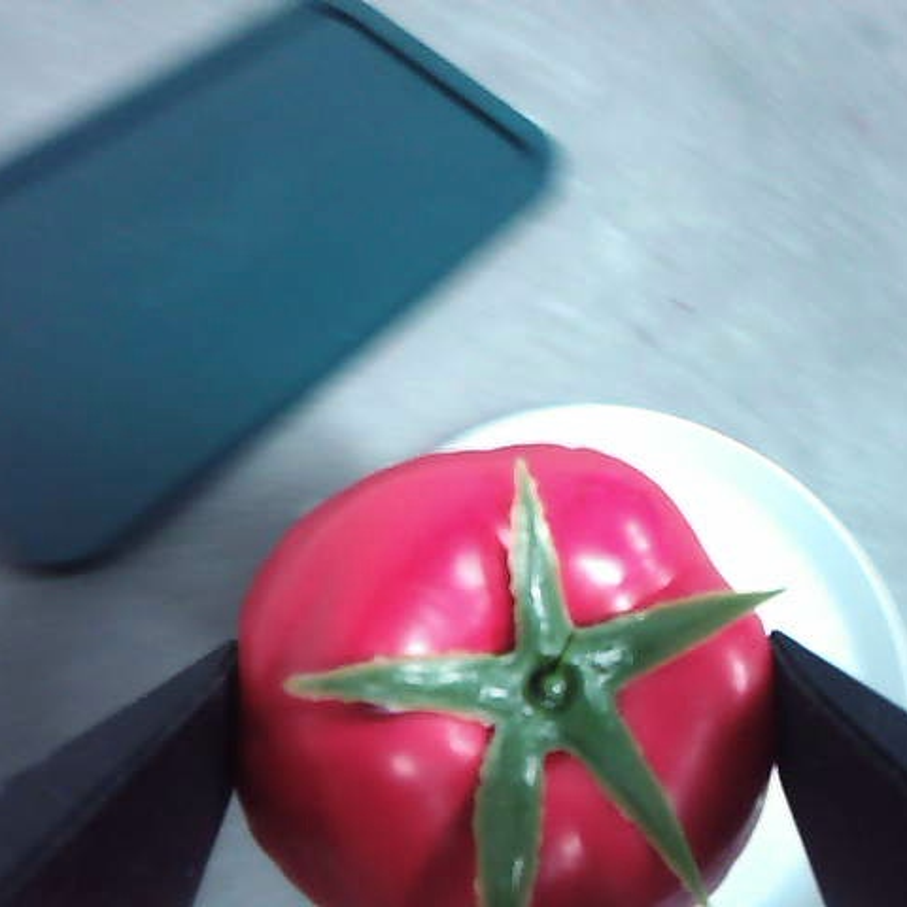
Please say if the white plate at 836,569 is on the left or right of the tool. Right.
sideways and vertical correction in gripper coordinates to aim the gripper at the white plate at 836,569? Right: 0.113 m, down: 0.072 m.
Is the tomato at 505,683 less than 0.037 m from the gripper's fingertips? Yes.
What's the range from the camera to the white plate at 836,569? About 0.300 m.
